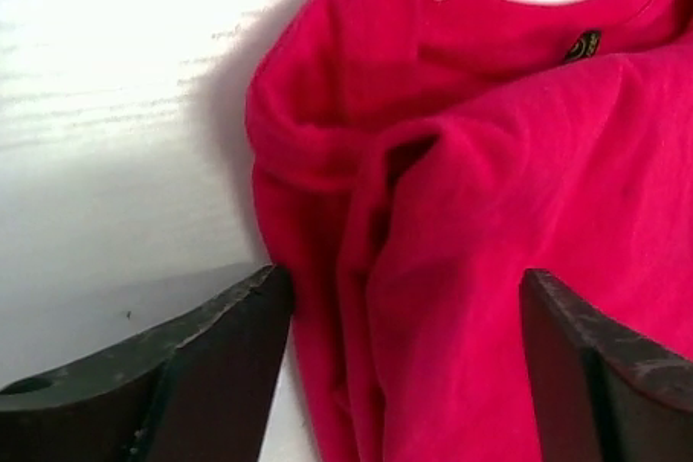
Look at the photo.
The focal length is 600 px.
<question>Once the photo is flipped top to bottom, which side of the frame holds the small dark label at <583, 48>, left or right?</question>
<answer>Right</answer>
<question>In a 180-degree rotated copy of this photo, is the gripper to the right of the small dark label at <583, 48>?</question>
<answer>Yes</answer>
